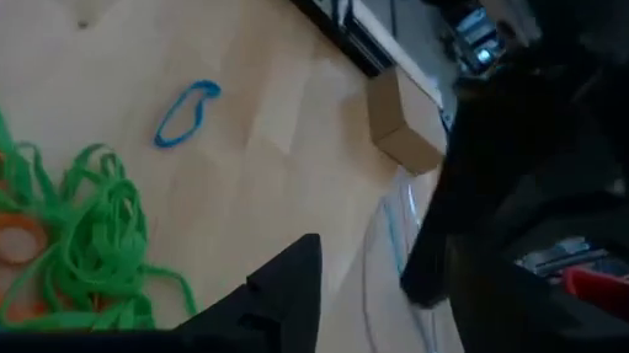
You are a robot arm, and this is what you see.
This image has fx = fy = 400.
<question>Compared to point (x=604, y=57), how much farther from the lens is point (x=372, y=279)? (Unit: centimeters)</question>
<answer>Roughly 27.4 centimetres</answer>
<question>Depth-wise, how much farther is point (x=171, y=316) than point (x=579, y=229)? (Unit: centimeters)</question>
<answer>Roughly 9.8 centimetres</answer>
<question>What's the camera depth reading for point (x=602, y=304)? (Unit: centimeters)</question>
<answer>Roughly 105.8 centimetres</answer>
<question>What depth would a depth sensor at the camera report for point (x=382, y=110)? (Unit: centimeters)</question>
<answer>Roughly 50.3 centimetres</answer>
